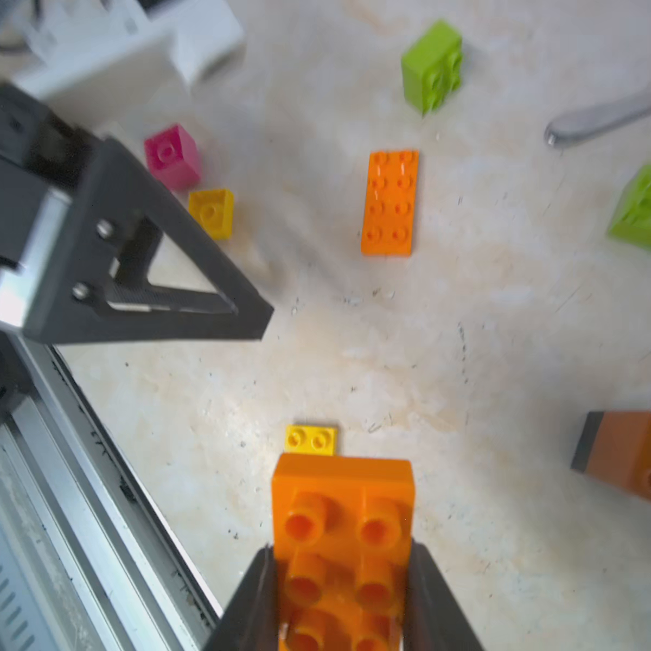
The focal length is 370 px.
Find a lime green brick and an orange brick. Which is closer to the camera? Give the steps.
Lime green brick: at (433, 59), depth ≈ 21.4 cm
Orange brick: at (342, 500), depth ≈ 8.0 cm
Comparison: 8.0 < 21.4
Closer: orange brick
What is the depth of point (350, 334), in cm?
23.7
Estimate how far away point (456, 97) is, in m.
0.24
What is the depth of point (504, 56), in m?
0.24
